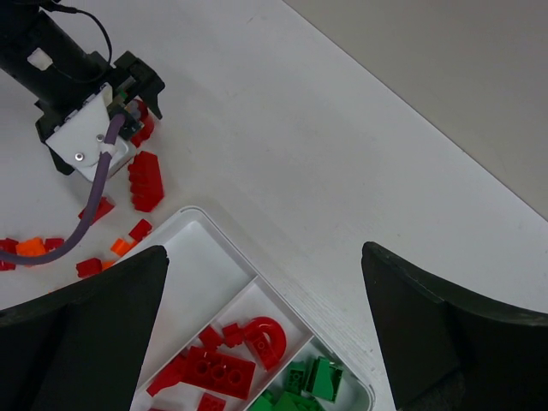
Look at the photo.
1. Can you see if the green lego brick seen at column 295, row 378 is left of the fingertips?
No.
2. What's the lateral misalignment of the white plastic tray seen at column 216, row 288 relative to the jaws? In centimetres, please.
The side-to-side move that centers the gripper on the white plastic tray is 6 cm to the left.
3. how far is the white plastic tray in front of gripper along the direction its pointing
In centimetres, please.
Ignoring sideways offset, the white plastic tray is ahead of the fingertips along the gripper's pointing direction by 9 cm.
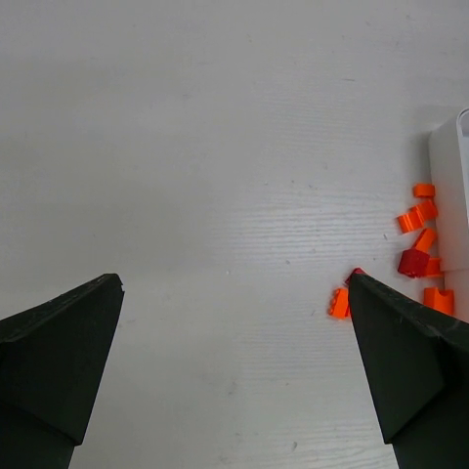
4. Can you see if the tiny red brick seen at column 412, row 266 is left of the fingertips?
No.
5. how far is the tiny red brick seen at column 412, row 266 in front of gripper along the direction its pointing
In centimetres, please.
Ignoring sideways offset, the tiny red brick seen at column 412, row 266 is ahead of the fingertips along the gripper's pointing direction by 10 cm.
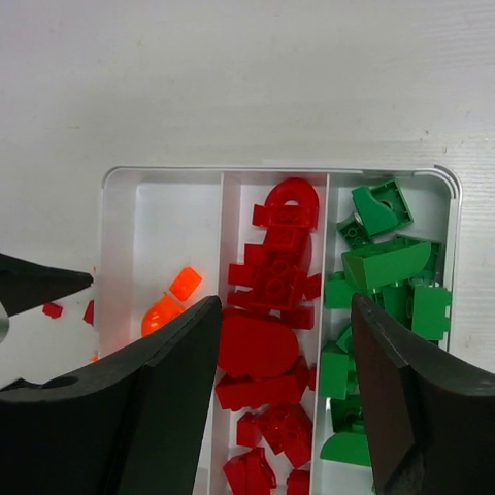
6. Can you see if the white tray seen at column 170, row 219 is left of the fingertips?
Yes.
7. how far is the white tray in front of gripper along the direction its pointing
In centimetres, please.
Ignoring sideways offset, the white tray is ahead of the fingertips along the gripper's pointing direction by 16 cm.
